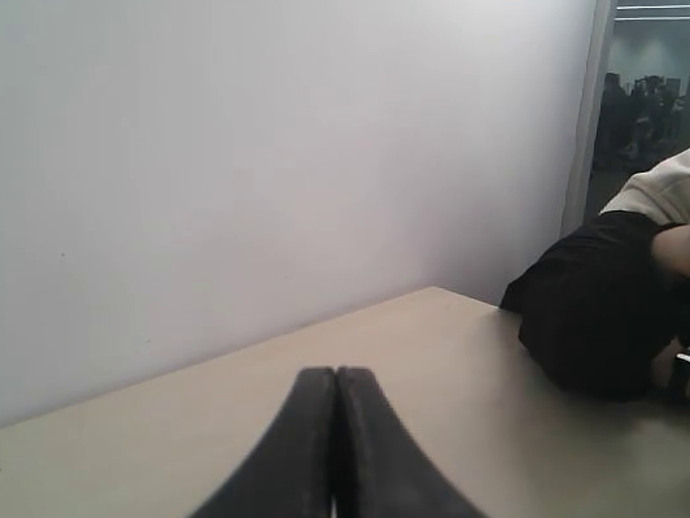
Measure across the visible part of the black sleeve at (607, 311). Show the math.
Physical size ≈ 16.0 cm
Opposite edges: (543, 368), (657, 269)
Apparent size = √((657 − 543)² + (368 − 269)²) = 151 px
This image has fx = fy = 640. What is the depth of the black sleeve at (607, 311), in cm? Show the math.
Depth = focal length × physical size ÷ apparent size = 640 × 16.0 ÷ 151 = 67.8 cm
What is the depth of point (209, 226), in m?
0.744
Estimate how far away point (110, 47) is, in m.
0.604
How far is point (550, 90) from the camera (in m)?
1.186
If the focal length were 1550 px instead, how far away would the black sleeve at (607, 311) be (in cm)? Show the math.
Depth = focal length × physical size ÷ apparent size = 1550 × 16.0 ÷ 151 = 164.2 cm
